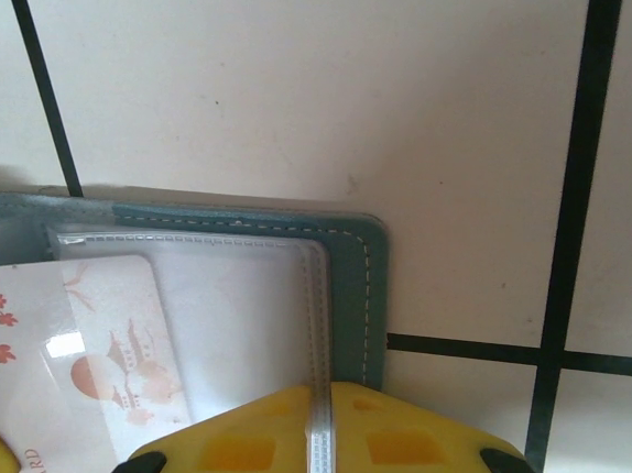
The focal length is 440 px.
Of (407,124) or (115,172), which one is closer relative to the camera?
(407,124)

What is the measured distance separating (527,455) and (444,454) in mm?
38

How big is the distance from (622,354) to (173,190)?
0.09 m

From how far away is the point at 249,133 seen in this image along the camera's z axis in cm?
8.0

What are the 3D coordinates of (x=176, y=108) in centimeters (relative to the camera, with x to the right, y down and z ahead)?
(-2.6, -2.4, 8.2)

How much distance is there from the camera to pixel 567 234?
0.07 m

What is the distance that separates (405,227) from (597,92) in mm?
34

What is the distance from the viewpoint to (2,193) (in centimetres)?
10.2

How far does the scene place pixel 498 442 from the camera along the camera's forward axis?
0.06 metres

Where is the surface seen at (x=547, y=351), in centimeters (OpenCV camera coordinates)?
(4.2, 2.1, 7.9)

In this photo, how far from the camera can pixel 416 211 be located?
0.08m

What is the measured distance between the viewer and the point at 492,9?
62 millimetres

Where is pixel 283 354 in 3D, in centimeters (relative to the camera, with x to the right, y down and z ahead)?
(-0.7, 2.4, 8.9)

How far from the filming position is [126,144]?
0.292 ft

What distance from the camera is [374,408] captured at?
0.253ft

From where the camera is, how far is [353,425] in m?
0.07

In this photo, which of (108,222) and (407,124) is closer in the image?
(407,124)

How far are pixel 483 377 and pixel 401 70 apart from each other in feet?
0.19

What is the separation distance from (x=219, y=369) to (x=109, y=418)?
35mm

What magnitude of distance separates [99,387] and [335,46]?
0.09 metres
